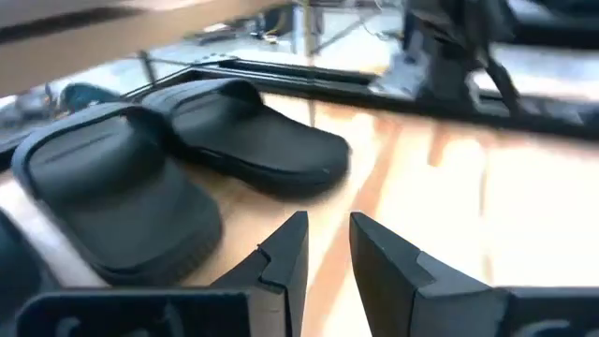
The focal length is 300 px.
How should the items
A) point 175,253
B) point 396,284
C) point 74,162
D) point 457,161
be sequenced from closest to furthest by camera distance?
point 396,284 < point 175,253 < point 74,162 < point 457,161

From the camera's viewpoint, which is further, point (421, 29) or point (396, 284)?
point (421, 29)

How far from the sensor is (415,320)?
57 mm

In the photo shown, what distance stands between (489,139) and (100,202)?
1.168ft

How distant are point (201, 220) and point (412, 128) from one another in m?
0.246

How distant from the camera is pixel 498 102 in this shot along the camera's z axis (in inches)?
13.23

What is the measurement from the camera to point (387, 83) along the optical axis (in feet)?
1.269

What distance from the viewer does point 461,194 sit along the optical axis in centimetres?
24.5

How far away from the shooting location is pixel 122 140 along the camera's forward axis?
27.1 cm

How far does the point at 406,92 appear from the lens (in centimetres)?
36.0

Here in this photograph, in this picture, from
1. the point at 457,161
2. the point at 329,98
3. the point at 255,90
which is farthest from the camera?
the point at 329,98

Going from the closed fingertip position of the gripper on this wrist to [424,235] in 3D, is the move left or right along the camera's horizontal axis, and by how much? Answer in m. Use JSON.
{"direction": "right", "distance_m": 0.075}

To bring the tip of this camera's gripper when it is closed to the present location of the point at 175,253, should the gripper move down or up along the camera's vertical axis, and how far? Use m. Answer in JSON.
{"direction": "down", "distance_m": 0.030}

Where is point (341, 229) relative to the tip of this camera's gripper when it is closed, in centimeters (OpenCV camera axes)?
(1.8, 2.3, 10.8)

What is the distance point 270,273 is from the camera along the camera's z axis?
0.204ft

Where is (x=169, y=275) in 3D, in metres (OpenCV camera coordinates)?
(-0.078, 0.062, 0.178)

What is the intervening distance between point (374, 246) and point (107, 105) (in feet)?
0.979

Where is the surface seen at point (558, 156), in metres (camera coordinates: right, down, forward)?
(0.243, -0.014, 0.284)

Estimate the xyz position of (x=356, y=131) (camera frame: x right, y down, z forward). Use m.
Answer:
(0.059, -0.044, 0.334)

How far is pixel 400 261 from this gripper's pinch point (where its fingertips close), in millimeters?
44

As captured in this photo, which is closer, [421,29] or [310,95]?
[421,29]

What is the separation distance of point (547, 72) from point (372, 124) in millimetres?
312

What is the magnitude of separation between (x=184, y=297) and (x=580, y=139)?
0.394m

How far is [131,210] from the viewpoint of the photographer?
0.685ft

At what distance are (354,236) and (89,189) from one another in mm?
219

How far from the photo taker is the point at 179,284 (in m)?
0.185

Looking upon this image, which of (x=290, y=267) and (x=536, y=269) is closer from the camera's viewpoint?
(x=290, y=267)
